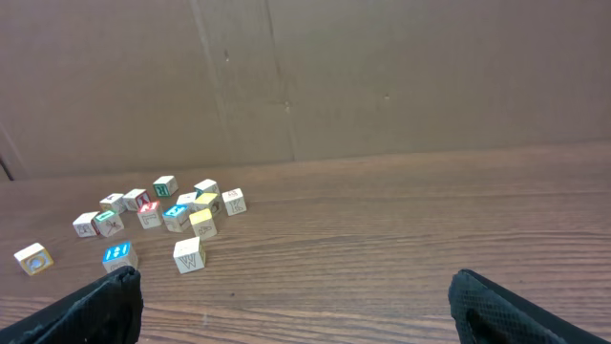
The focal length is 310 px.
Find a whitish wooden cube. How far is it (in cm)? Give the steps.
Location: (34, 259)
Endpoints: (27, 247), (41, 271)
Size in pixels = √((41 − 27)² + (271 − 247)²) = 28 px
Real size ≈ 4.0 cm
Distance from the camera = focal length × real size / size in pixels = 310 × 4.0 / 28 = 44.3 cm
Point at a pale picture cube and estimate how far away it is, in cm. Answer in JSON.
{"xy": [119, 254], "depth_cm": 39.6}
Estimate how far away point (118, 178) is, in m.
0.744
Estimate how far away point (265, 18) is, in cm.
55.3
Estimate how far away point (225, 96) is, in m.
0.633
